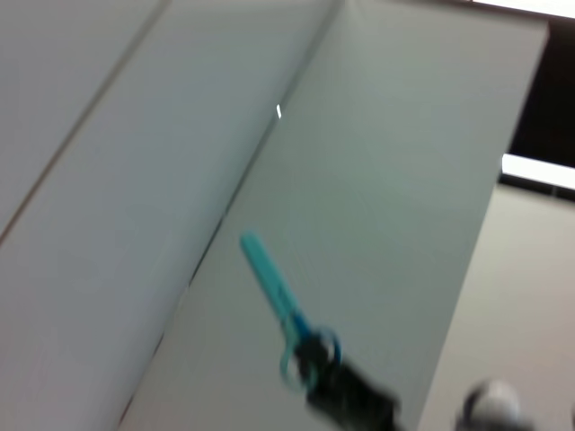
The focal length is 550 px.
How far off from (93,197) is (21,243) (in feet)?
0.333

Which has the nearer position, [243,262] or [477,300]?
[243,262]

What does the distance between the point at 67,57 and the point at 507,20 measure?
816mm

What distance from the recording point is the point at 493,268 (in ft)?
7.030

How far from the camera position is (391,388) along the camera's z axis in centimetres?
78.4

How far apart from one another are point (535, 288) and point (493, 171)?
1388 mm

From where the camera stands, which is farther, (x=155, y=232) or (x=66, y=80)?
(x=155, y=232)

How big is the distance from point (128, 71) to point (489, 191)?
58.1 centimetres

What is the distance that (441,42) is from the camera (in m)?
1.017

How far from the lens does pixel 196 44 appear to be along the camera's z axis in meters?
0.695

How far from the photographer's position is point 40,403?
643mm

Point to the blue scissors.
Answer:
[274,292]

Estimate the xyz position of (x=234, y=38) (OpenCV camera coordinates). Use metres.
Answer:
(-0.066, -0.256, 0.782)

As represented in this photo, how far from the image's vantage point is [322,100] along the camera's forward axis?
100.5 centimetres

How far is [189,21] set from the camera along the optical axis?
2.173 ft

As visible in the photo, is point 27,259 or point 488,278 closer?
point 27,259

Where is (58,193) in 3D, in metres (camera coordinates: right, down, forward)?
(-0.223, -0.024, 0.554)

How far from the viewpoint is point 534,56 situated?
38.10 inches
